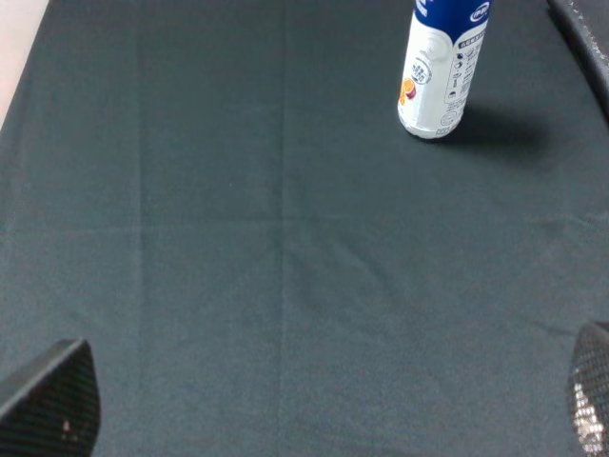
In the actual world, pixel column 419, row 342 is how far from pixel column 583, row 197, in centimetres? I'd say 17.0 cm.
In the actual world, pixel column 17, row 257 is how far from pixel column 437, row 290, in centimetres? I'd say 28.5 cm.
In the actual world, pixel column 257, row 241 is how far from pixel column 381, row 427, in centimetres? I'd say 14.8 cm.
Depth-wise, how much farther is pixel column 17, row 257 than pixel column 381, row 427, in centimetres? Close to 6.5 cm.
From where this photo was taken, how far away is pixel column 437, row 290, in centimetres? 38.2 cm.
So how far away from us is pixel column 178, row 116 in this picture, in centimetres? 47.0 cm or so.
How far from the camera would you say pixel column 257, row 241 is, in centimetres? The depth is 40.5 cm.
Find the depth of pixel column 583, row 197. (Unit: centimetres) Its depth is about 42.1 cm.
